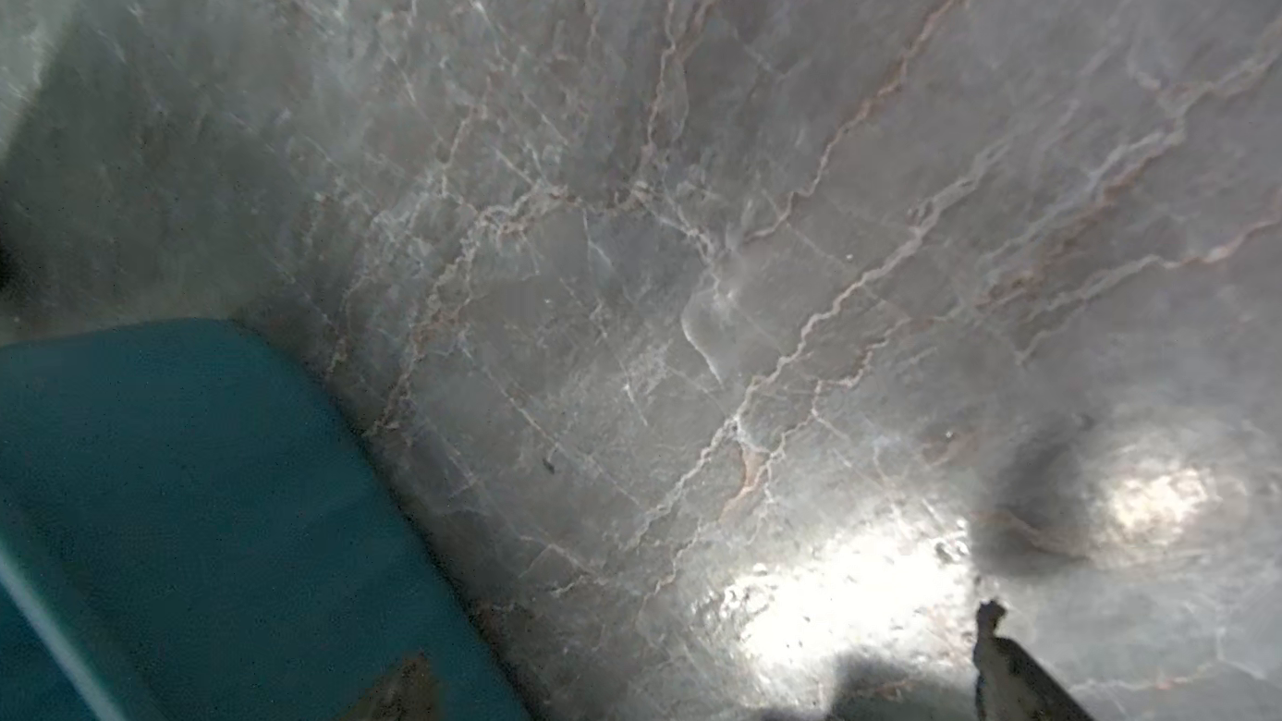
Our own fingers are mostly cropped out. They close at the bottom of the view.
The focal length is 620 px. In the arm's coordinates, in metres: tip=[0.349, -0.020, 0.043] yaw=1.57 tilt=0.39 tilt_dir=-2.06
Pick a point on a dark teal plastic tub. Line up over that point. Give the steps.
Dark teal plastic tub: at (130, 575)
Where the gripper would land: (760, 578)
Gap right in the picture ≈ -0.089 m
Gap up in the picture ≈ 0.015 m
Picture right, in the arm's axes = (cos(yaw), sin(yaw)) = (cos(1.57), sin(1.57)) = (0.001, 1.000)
Picture up, in the arm's axes = (-sin(yaw), cos(yaw)) = (-1.000, 0.001)
Move = gap right × picture right + gap up × picture up = -0.089 × (0.001, 1.000) + 0.015 × (-1.000, 0.001) = (-0.015, -0.089) m
New position = tip + move = (0.349, -0.020) + (-0.015, -0.089) = (0.334, -0.109) m
Distance to move = √((-0.015)² + (-0.089)²) = 0.090 m
Already lined up (within 0.02 m)? 0.090 ≥ 0.02, so no
